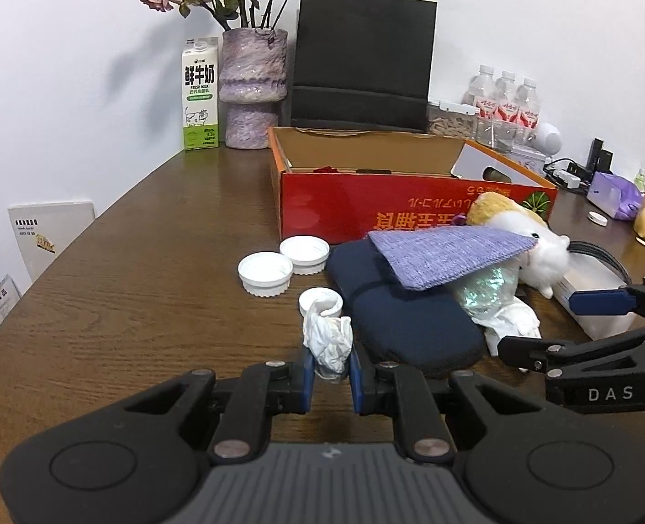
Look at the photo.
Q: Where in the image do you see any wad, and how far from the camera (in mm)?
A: [329, 341], 134 millimeters
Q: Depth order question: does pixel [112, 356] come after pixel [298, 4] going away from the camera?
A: No.
